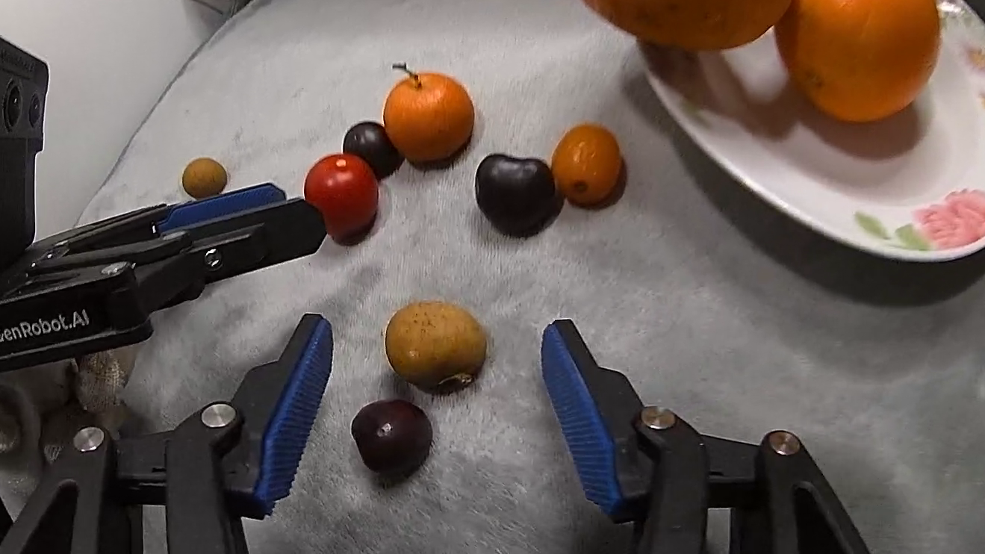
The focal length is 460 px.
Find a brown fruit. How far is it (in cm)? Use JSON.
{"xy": [435, 352], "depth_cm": 12.4}
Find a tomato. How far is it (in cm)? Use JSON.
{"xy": [340, 195], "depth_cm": 17.1}
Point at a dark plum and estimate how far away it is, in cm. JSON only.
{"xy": [393, 434], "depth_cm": 11.6}
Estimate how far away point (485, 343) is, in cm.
13.9
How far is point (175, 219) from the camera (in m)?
0.172
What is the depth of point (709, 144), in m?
0.110
